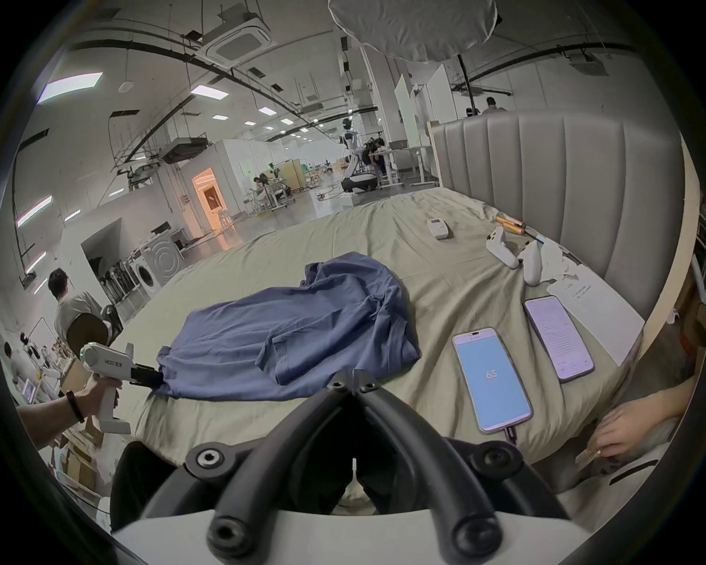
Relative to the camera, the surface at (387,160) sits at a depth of 437.3 cm.
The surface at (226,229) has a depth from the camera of 563.7 cm.
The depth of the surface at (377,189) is 384.5 cm.
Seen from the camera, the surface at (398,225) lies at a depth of 69.5 cm.
